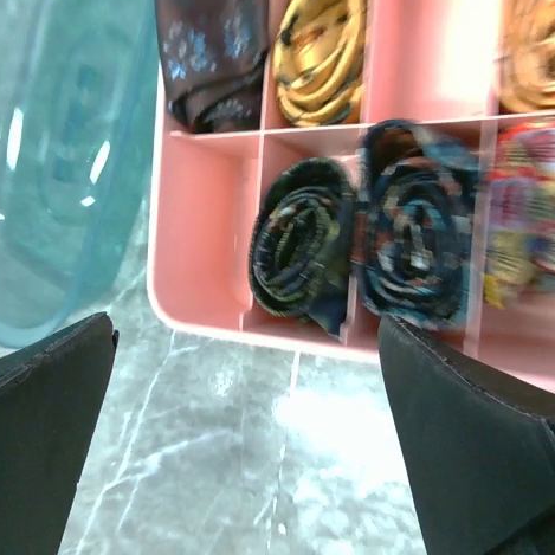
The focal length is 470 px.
Question: How far ahead, along the approach direction, is the pink tray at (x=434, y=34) from the gripper fingers? Round it. Say it as you would aloud.
Answer: Eight inches.

Question: The gripper needs to line up with the pink tray; what side-to-side move does that take? Round it. Say it as you would aloud.
Answer: Four inches right.

